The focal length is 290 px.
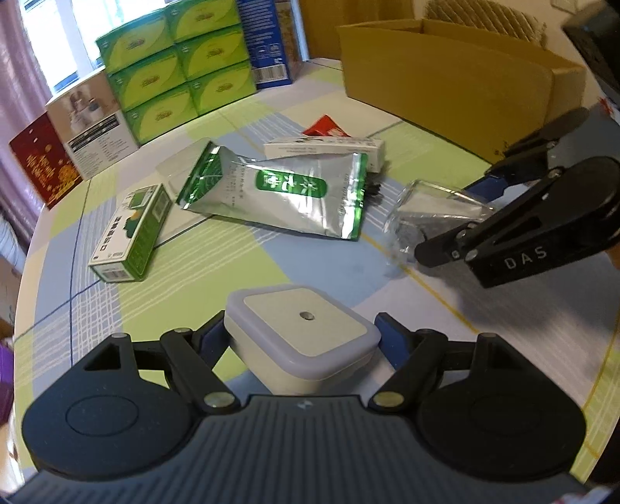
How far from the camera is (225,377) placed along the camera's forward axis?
0.561 feet

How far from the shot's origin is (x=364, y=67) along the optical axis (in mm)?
362

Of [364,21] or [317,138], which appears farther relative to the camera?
[364,21]

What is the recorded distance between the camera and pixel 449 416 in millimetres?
50

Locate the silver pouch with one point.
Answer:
(287,194)

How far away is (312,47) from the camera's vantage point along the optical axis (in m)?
0.660

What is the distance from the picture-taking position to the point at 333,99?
0.448 m

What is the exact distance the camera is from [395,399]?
2.38 inches

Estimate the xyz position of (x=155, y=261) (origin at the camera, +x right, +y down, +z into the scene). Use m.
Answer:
(-0.147, 0.013, 0.260)

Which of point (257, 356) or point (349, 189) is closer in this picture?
point (257, 356)

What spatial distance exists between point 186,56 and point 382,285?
50.7 cm

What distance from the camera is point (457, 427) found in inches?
1.82

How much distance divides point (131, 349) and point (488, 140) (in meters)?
0.346

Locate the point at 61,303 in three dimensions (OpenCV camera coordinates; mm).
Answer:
(-278, 63, 239)

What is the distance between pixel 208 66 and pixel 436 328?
0.550 meters

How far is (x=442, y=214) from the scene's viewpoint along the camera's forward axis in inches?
6.44

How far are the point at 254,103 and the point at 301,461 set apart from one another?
1.835 ft

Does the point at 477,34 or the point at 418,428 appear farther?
the point at 477,34
